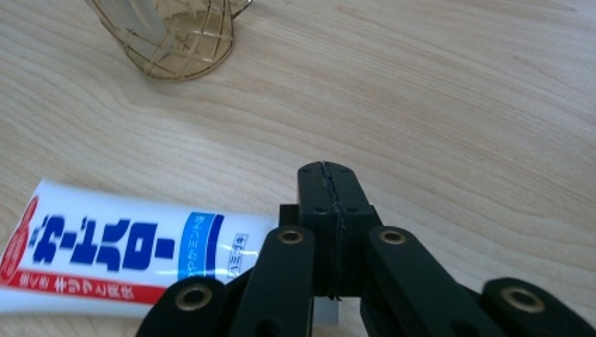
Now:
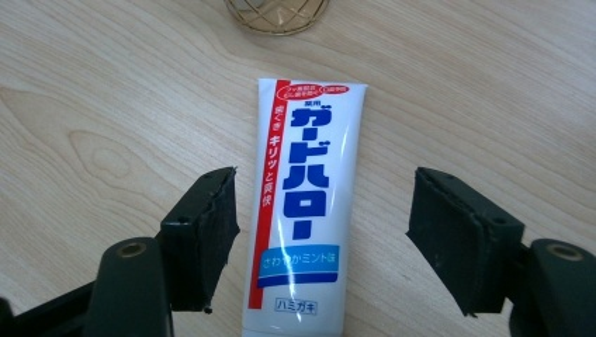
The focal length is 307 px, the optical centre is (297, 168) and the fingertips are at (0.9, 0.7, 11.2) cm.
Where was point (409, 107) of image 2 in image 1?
[313, 139]
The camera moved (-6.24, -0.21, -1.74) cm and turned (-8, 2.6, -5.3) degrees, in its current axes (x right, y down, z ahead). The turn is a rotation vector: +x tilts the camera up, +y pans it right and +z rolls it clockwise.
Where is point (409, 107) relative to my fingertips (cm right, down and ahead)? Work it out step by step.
Match in image 1: (313, 139)
Lens distortion: small
Without the rotation = (313, 139) rotated by (8, -2.6, 5.3) degrees = (304, 96)
Shift in x = 304 − 409 = -105 px
Pixels from centre = 304 − 297 = 7 px
Depth = (focal length × move right − pixels from centre × move ahead) / shift = (307 × (-6.24) − 7 × (-1.74)) / (-105) = (-1915.68 − (-12.18)) / (-105) = -1903.5 / (-105) = 18.1 cm
Right of the camera = (x − centre x) × depth / focal length = (409 − 297) × 18.1 / 307 = 6.6 cm
Down from the camera = (y − centre y) × depth / focal length = (107 − 168) × 18.1 / 307 = -3.6 cm
From the fingertips = (right, down, depth) − fingertips = (6.6, -3.6, 18.1) − (0.9, 0.7, 11.2) = (5.7, -4.3, 6.9) cm
Between the fingers? no
